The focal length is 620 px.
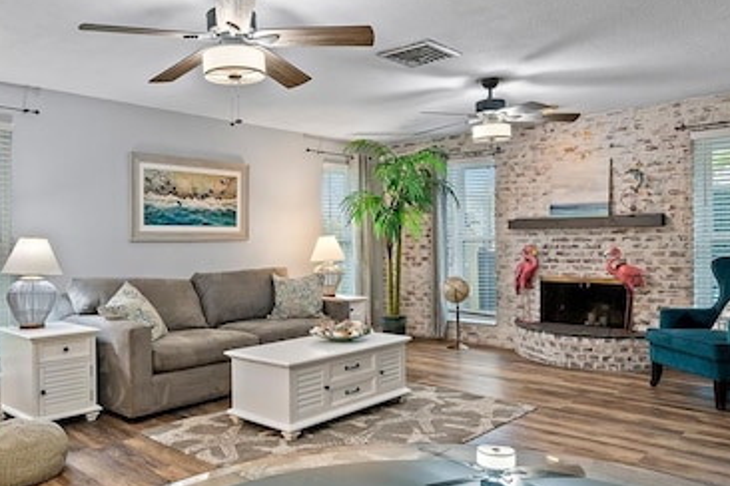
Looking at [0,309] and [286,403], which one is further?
[0,309]

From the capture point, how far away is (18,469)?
2883 mm

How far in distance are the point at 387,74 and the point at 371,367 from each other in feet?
6.82

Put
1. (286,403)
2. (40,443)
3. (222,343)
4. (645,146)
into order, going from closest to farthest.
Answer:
(40,443), (286,403), (222,343), (645,146)

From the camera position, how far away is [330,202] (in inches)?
289

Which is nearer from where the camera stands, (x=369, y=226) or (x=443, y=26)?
(x=443, y=26)

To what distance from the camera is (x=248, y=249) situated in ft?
20.7

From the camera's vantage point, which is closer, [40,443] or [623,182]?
[40,443]

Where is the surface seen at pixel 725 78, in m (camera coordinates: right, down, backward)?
(2.69, -1.24, -4.77)

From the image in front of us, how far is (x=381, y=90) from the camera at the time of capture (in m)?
4.94

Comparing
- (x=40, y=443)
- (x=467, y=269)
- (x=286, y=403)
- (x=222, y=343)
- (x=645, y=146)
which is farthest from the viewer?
(x=467, y=269)

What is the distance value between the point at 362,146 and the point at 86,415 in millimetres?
4229

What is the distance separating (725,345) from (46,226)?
501cm

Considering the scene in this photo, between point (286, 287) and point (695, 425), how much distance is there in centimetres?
333

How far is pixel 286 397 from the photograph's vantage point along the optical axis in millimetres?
3680

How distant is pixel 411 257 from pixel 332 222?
1080 mm

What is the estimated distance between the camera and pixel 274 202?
259 inches

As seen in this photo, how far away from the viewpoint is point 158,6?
298 cm

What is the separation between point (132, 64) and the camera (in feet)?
13.3

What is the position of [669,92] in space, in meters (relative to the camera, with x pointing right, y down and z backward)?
(2.50, -1.25, -5.23)

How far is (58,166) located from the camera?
15.7 feet

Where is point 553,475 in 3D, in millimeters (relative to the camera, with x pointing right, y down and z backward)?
(495, 615, -1673)

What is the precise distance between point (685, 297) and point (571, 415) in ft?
7.04
